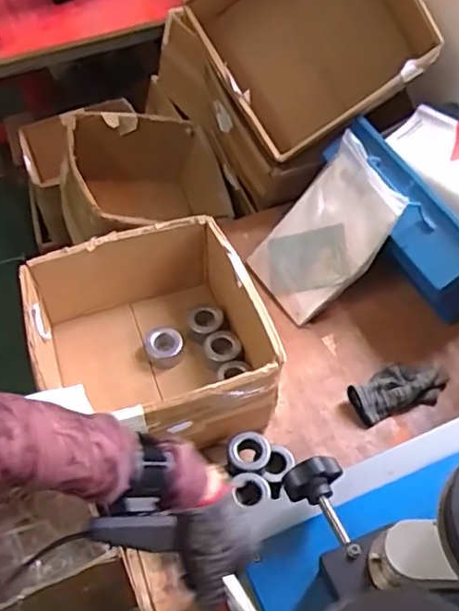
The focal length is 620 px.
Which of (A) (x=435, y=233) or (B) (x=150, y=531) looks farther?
(A) (x=435, y=233)

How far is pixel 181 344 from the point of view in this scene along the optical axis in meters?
1.011

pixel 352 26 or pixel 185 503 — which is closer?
pixel 185 503

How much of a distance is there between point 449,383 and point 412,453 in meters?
0.321

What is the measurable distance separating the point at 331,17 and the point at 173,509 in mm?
1043

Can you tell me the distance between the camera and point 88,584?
0.843 meters

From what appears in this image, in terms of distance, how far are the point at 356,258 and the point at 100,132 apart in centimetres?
70.7

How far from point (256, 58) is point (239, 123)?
194mm

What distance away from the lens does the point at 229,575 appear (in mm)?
516

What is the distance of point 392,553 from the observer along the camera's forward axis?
537mm

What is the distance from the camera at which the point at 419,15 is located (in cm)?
114.4

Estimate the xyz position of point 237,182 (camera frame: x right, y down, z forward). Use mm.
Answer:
(16, -261, 1367)

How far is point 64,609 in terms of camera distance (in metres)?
0.919

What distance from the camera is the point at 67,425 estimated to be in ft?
1.450

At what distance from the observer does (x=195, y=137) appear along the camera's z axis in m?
1.496

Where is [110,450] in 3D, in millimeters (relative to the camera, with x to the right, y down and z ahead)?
(-91, 111, 457)

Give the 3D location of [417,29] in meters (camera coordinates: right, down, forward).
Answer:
(0.326, -0.478, 1.166)

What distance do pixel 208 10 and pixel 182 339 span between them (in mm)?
631

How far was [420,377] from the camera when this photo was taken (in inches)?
38.85

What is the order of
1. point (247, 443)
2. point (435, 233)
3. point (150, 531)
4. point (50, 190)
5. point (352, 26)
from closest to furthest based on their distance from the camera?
point (150, 531) < point (247, 443) < point (435, 233) < point (352, 26) < point (50, 190)

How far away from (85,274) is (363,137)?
21.53 inches

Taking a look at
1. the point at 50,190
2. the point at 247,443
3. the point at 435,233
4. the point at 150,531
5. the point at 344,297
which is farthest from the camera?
the point at 50,190

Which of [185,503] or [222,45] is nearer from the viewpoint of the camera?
[185,503]
